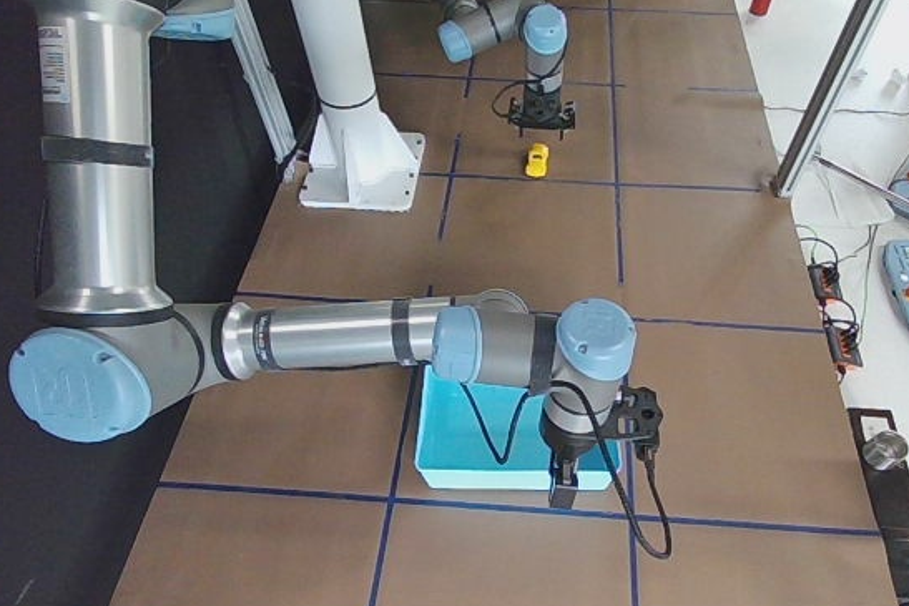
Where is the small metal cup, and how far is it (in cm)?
(884, 449), 108.7 cm
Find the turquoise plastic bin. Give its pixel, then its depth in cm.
(471, 437), 107.3 cm
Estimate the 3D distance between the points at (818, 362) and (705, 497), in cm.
37.7
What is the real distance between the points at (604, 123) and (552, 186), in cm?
27.9
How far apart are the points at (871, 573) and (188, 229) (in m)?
1.378
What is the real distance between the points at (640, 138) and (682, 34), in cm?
53.4
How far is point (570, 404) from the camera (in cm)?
63.0
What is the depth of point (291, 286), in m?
1.284
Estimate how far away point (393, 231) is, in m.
1.378
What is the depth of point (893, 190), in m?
1.568
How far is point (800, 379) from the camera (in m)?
1.156
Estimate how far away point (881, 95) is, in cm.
185.3
